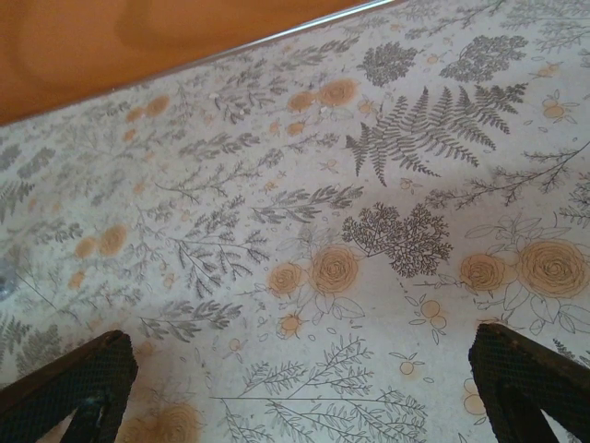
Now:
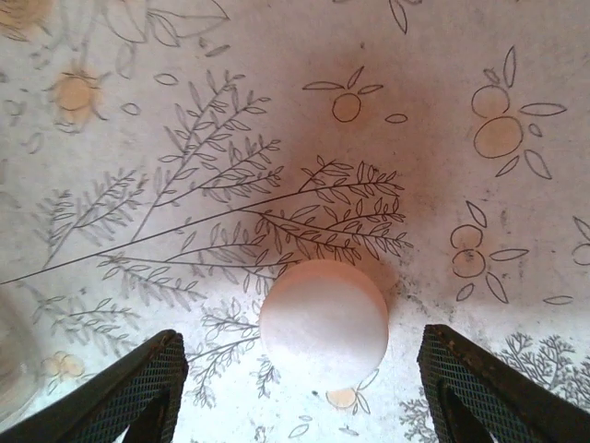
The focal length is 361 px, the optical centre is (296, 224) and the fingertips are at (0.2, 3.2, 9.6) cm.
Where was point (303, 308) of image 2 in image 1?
out of view
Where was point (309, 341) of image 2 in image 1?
out of view
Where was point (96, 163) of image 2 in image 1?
[286, 355]
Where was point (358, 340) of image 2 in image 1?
out of view
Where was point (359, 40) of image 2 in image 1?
[417, 341]
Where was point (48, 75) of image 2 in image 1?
[282, 313]
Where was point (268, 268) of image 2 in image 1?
[351, 436]
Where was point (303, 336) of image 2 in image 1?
out of view
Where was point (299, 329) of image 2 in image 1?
out of view
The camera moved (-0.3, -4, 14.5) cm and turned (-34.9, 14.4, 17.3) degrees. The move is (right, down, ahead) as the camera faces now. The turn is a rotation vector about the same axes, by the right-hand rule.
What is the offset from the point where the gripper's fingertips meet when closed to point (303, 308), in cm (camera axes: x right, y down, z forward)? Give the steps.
Match in image 1: out of view, so can't triangulate
Depth ~ 10.1 cm
Right of the camera = (x - centre x) * depth / focal length = (303 - 296) * 10.1 / 361 = 0.2 cm
Down from the camera = (y - centre y) * depth / focal length = (308 - 224) * 10.1 / 361 = 2.4 cm
Offset = (right, down, depth) - fingertips = (0.2, 2.4, 10.1) - (0.2, 3.2, 9.6) = (0.0, -0.8, 0.5) cm
Is that point where the fingertips would close? maybe
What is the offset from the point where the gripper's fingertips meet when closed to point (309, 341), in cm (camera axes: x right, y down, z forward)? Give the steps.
Match in image 1: out of view, so can't triangulate
Depth ~ 10.1 cm
Right of the camera = (x - centre x) * depth / focal length = (309 - 296) * 10.1 / 361 = 0.4 cm
Down from the camera = (y - centre y) * depth / focal length = (341 - 224) * 10.1 / 361 = 3.3 cm
Offset = (right, down, depth) - fingertips = (0.4, 3.3, 10.1) - (0.2, 3.2, 9.6) = (0.2, 0.1, 0.5) cm
Is that point where the fingertips would close? yes
